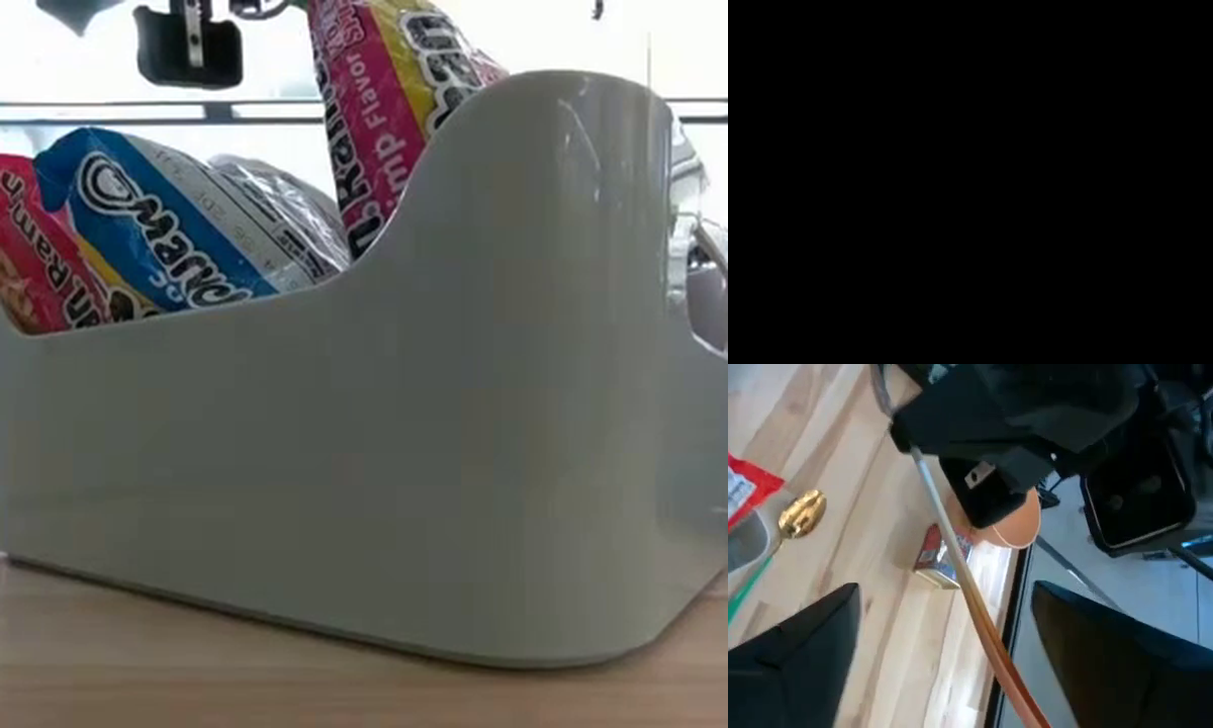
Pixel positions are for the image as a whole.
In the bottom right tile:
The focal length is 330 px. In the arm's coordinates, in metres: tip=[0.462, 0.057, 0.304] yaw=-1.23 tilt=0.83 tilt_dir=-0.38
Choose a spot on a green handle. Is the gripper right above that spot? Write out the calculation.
Green handle: at (736, 607)
Where the gripper would land: (763, 613)
Gap right in the image ≈ -0.026 m
Gap up in the image ≈ 0.006 m
Image right, in the arm's axes = (cos(yaw), sin(yaw)) = (cos(-1.23), sin(-1.23)) = (0.334, -0.942)
Image up, in the arm's axes = (-sin(yaw), cos(yaw)) = (0.942, 0.334)
Move = gap right · image right + gap up · image up = -0.026 · (0.334, -0.942) + 0.006 · (0.942, 0.334) = (-0.003, 0.026) m
Goal = tip + move = (0.462, 0.057) + (-0.003, 0.026) = (0.459, 0.083) m
Distance to move = √((-0.003)² + 0.026²) = 0.026 m
Lined up (within 0.02 m)? 0.026 ≥ 0.02, so no
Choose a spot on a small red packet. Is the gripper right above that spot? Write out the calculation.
Small red packet: at (939, 559)
Where the gripper would land: (763, 613)
Gap right in the image ≈ 0.214 m
Gap up in the image ≈ 0.078 m
Image right, in the arm's axes = (cos(yaw), sin(yaw)) = (cos(-1.23), sin(-1.23)) = (0.334, -0.942)
Image up, in the arm's axes = (-sin(yaw), cos(yaw)) = (0.942, 0.334)
Move = gap right · image right + gap up · image up = 0.214 · (0.334, -0.942) + 0.078 · (0.942, 0.334) = (0.145, -0.176) m
Goal = tip + move = (0.462, 0.057) + (0.145, -0.176) = (0.607, -0.119) m
Distance to move = √(0.145² + (-0.176)²) = 0.228 m
Lined up (within 0.02 m)? 0.228 ≥ 0.02, so no
